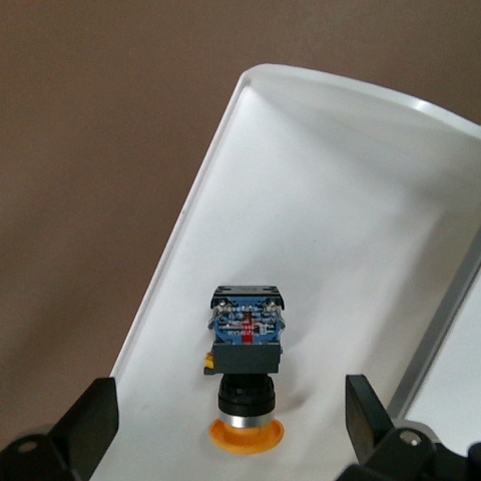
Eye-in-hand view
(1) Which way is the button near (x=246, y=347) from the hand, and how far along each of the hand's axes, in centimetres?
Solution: 0.6 cm right, 0.4 cm up, 2.9 cm forward
